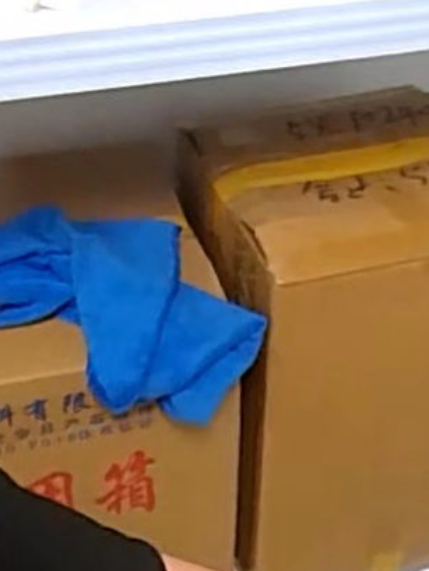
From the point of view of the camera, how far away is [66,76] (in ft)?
2.131

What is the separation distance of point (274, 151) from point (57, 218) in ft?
0.808

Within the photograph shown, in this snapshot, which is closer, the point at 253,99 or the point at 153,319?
the point at 153,319

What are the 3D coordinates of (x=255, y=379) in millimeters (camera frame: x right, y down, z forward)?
(39, 91, 917)

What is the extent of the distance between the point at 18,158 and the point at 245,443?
1.502 ft

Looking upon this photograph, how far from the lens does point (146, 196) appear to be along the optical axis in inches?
42.36

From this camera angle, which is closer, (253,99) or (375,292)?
(375,292)

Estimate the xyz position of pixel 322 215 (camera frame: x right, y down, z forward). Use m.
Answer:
(0.104, -0.069, 0.899)

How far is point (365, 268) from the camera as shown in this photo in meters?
0.852

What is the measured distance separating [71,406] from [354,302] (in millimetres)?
283

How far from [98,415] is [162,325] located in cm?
10.7

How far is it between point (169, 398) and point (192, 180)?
29.0cm

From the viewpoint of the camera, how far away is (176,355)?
2.722 ft

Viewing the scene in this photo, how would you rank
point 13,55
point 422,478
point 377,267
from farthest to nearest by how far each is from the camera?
1. point 422,478
2. point 377,267
3. point 13,55

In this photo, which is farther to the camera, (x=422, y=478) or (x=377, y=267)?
(x=422, y=478)

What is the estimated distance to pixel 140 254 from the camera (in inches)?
35.52

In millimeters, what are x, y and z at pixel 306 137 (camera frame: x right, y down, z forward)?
(103, -166, 1023)

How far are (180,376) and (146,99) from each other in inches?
15.64

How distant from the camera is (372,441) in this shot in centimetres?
104.9

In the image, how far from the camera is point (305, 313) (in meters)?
0.870

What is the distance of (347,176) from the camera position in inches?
37.82

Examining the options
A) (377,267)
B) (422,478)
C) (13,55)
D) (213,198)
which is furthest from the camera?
(422,478)

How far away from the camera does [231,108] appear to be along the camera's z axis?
1.121 m
